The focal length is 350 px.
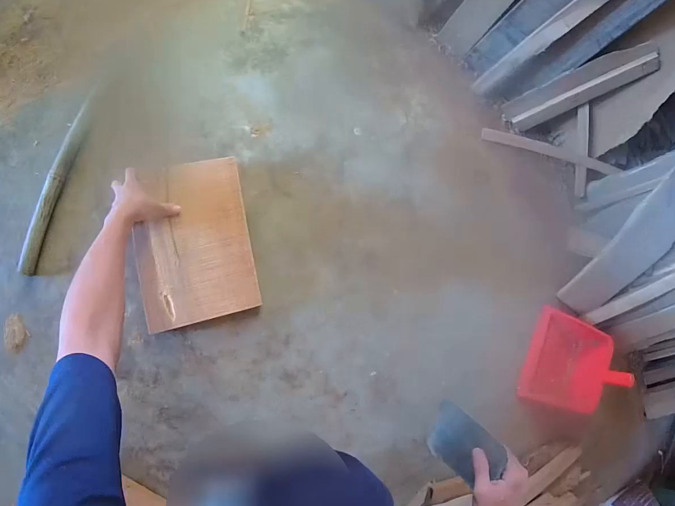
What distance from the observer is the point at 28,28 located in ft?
1.710

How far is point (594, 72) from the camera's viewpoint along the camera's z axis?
0.681 meters

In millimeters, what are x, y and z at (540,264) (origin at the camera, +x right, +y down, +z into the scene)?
(565, 21, 857)

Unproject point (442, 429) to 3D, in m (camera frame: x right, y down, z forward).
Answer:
(0.162, 0.257, 0.460)

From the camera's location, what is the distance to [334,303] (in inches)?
27.39

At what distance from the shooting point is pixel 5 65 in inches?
19.76

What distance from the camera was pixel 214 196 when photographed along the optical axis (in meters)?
0.612

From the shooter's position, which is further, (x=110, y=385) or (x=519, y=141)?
(x=519, y=141)

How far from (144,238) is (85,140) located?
292 millimetres

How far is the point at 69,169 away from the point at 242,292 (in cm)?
46.6

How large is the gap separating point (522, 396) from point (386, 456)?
425mm

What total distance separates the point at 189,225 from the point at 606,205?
1165mm

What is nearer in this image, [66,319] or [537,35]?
[66,319]

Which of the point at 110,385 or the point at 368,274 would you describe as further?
the point at 368,274

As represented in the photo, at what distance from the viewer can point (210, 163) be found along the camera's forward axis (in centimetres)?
61.5

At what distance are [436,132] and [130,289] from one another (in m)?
0.783

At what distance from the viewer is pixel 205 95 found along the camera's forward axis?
67.2cm

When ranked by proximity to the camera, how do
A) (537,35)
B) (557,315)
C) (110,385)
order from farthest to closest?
(557,315) → (537,35) → (110,385)

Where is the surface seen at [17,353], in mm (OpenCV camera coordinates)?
(-647, 195, 471)

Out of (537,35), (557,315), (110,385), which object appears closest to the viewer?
(110,385)

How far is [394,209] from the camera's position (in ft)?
2.509

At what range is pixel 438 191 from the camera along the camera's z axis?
0.812 metres

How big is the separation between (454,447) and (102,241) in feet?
1.849
